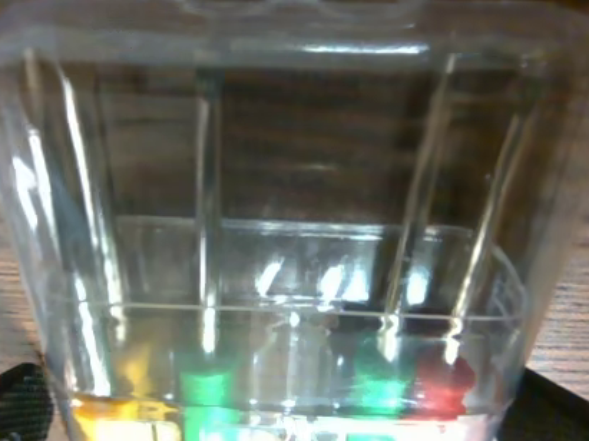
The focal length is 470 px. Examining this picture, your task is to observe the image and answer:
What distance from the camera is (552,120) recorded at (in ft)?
0.237

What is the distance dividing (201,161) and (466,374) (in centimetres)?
6.0

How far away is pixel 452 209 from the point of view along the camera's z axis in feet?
0.257

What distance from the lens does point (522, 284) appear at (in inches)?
3.37

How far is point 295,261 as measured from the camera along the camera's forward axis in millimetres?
80

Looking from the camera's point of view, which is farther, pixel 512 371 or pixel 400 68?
pixel 512 371

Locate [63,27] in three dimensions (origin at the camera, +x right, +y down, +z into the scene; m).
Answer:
(-0.033, -0.027, 0.064)

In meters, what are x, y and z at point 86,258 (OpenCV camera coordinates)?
(-0.036, 0.007, 0.079)

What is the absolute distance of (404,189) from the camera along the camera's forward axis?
76 mm

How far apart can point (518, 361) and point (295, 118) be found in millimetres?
63

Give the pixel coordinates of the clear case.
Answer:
(288,178)

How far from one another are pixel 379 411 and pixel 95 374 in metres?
0.052

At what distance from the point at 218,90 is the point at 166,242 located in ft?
0.089

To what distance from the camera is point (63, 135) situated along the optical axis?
0.071 m

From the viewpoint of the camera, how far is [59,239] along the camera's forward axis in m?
0.078

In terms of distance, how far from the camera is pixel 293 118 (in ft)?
0.232
